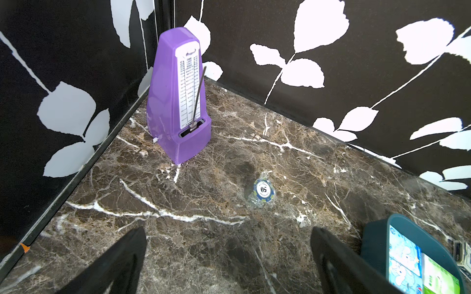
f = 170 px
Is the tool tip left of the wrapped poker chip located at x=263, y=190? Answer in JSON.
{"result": true}
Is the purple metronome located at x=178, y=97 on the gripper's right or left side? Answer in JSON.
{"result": "left"}
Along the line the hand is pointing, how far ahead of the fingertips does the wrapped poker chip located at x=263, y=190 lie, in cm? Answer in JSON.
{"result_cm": 16.0}
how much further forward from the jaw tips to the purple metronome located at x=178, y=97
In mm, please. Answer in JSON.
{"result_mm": 164}
